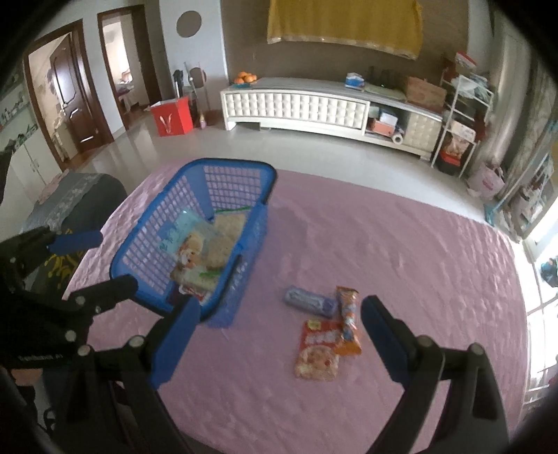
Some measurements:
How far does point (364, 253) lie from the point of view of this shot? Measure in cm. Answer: I'd estimate 36.8 cm.
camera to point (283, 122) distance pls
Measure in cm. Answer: Its depth is about 147.7 cm.
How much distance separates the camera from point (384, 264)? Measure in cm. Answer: About 35.2 cm from the camera.
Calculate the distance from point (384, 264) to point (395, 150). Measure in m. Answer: Around 1.479 m.
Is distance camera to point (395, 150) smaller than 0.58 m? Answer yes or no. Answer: no
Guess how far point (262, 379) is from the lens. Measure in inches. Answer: Point (262, 379) sits about 9.8 in away.
